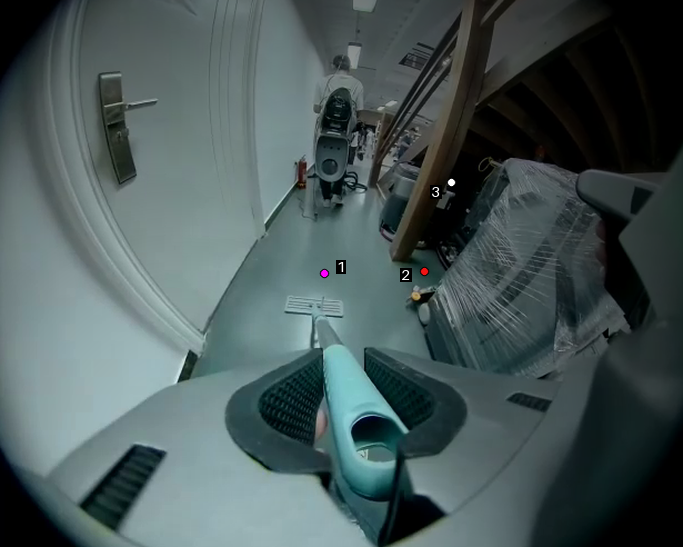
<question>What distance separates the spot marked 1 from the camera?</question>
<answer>4.7 feet.</answer>
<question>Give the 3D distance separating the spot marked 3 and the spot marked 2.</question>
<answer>3.1 feet.</answer>
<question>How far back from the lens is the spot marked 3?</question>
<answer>4.5 feet.</answer>
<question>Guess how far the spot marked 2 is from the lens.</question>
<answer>5.4 feet.</answer>
